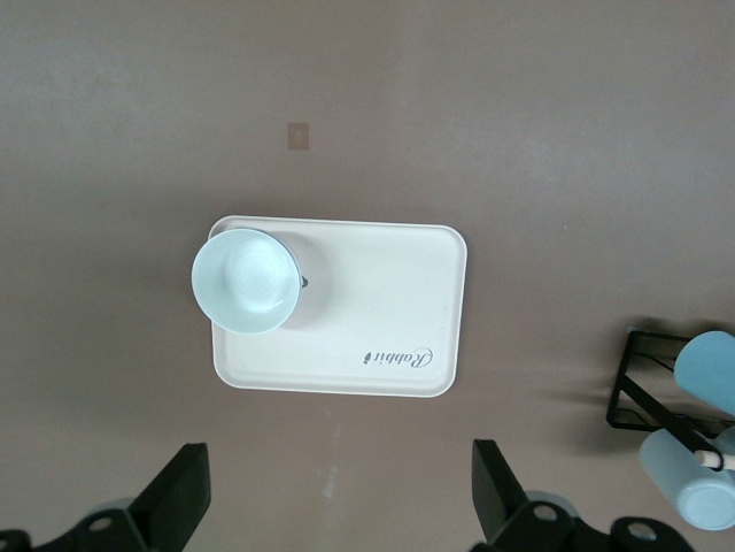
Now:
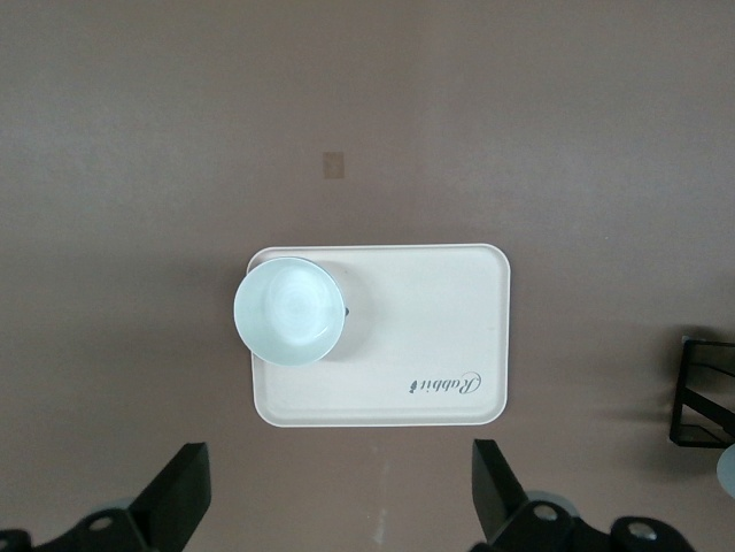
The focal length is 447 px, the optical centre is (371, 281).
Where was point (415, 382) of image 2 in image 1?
[369, 353]
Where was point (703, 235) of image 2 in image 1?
[659, 231]
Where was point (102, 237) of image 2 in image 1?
[64, 193]
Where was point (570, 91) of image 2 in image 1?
[542, 75]
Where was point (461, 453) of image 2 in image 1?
[410, 422]
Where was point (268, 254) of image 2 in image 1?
[229, 222]
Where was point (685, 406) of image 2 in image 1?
[622, 392]
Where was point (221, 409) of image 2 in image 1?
[181, 368]
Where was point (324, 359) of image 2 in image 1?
[281, 327]
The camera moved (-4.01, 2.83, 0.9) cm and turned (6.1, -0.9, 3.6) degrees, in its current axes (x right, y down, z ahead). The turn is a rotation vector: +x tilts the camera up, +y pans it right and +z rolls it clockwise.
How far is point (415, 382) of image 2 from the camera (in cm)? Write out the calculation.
Same point in image 1: (369, 353)
Lens distortion: small
With the camera's turn undone = (369, 353) rotated by (-6.1, 0.9, -3.6) degrees = (382, 403)
Parallax in x = 382 - 415 = -33 px
Pixels from centre = 382 - 371 = 11 px
Depth = (focal length * move right - pixels from centre * move ahead) / parallax = (447 * (-4.01) - 11 * 0.9) / (-33) = (-1792.47 - 9.9) / (-33) = -1802.37 / (-33) = 54.6 cm
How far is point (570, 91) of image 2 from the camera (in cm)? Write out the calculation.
Same point in image 1: (542, 75)
Lens distortion: small
With the camera's turn undone = (542, 75) rotated by (-6.1, 0.9, -3.6) degrees = (531, 119)
Parallax in x = 531 - 570 = -39 px
Pixels from centre = 531 - 371 = 160 px
Depth = (focal length * move right - pixels from centre * move ahead) / parallax = (447 * (-4.01) - 160 * 0.9) / (-39) = (-1792.47 - 144) / (-39) = -1936.47 / (-39) = 49.7 cm
